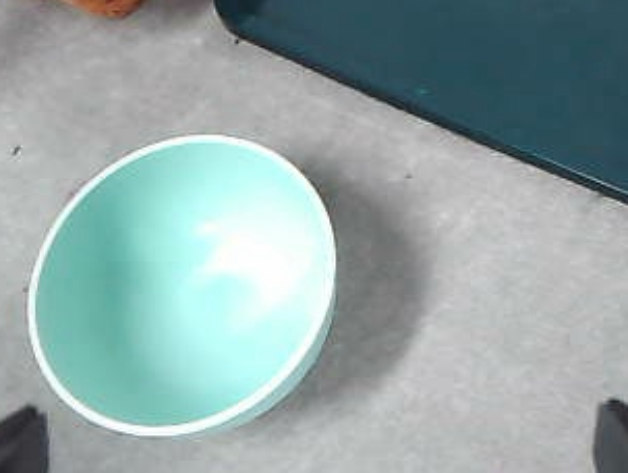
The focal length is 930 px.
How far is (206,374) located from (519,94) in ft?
0.59

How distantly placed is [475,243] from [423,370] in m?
0.06

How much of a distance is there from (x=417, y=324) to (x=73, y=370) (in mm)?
135

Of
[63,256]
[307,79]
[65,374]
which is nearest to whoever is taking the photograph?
[65,374]

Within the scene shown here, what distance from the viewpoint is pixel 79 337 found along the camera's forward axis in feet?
1.21

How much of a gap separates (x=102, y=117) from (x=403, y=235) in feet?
0.55

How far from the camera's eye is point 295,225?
0.40 meters

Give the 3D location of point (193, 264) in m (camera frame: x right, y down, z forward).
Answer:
(-0.053, 0.012, 0.412)

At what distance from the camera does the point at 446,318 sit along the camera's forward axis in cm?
37.7

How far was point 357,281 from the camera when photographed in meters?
0.39

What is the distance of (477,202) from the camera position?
39.5 centimetres

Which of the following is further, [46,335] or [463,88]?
[463,88]

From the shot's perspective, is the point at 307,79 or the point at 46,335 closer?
the point at 46,335

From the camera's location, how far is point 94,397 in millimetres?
349

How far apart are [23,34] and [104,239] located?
169 mm

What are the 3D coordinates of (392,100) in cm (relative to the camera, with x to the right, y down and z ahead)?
(3.6, -6.2, 42.2)

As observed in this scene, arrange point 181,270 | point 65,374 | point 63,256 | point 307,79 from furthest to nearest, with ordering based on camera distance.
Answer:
point 307,79, point 181,270, point 63,256, point 65,374

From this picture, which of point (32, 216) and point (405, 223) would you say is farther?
point (32, 216)

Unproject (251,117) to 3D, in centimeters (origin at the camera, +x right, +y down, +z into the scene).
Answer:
(-3.0, -5.7, 44.2)

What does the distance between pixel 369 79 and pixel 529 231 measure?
0.337 feet

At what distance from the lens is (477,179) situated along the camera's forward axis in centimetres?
40.0

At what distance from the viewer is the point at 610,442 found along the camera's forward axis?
11.6 centimetres

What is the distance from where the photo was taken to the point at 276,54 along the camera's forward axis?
0.45 meters
